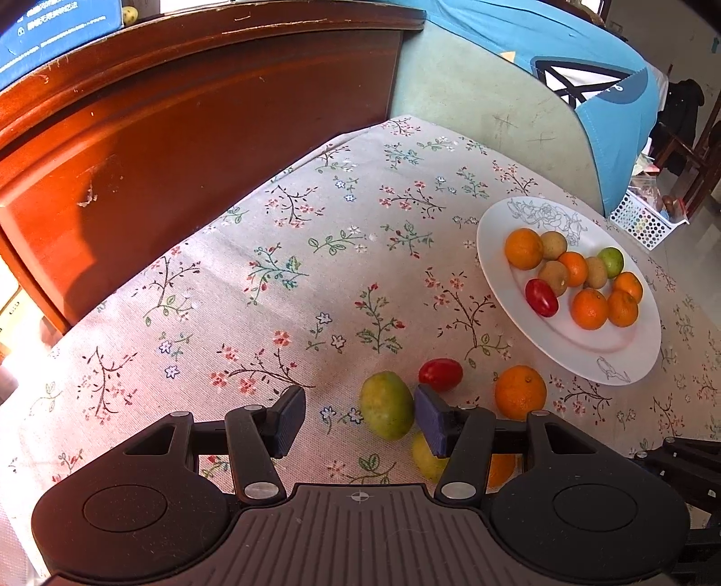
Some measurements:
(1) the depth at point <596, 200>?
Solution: It's roughly 0.319 metres from the lens.
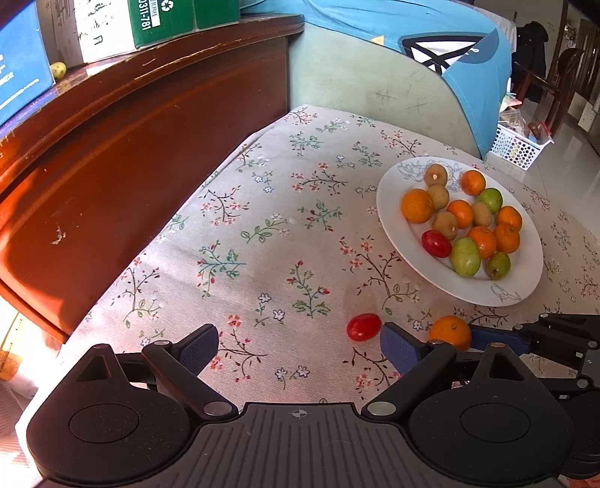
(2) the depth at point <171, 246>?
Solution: It's roughly 0.245 metres from the lens.
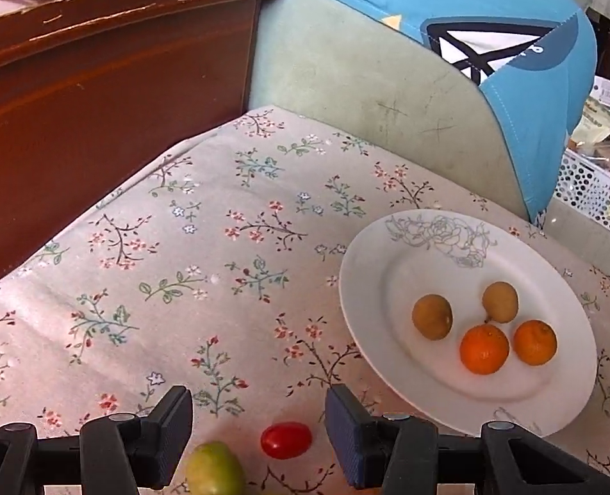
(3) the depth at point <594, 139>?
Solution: It's roughly 1.074 metres from the lens.
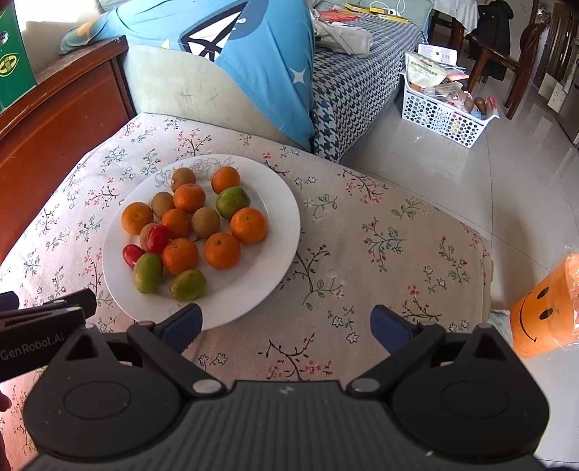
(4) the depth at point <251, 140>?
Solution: It's roughly 0.321 metres from the lens.
